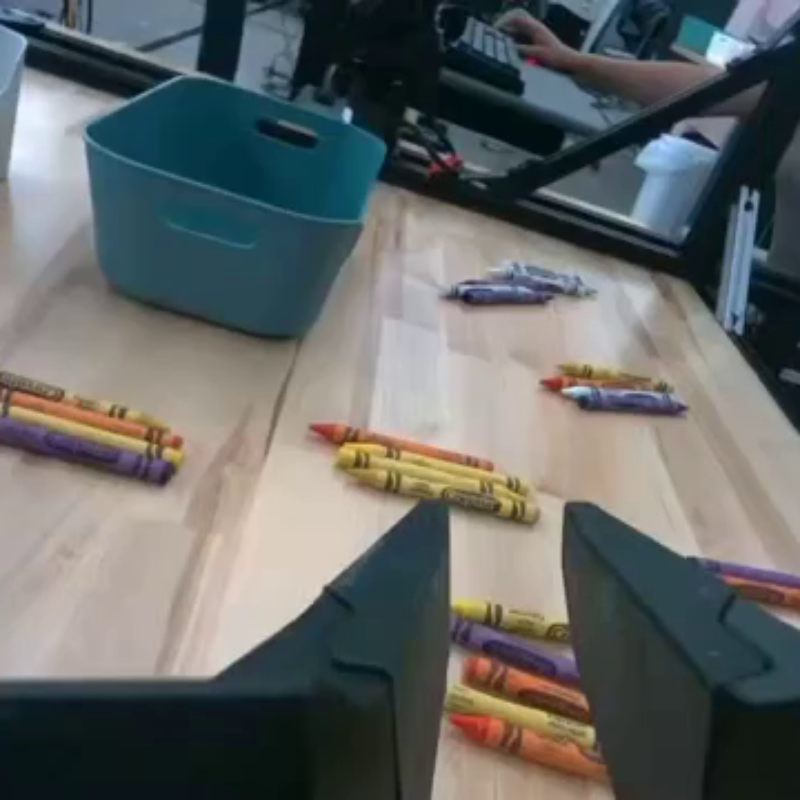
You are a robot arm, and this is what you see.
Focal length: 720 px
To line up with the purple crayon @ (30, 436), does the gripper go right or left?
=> left
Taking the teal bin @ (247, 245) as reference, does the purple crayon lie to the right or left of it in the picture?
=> left
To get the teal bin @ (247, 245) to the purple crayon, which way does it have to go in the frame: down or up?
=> down
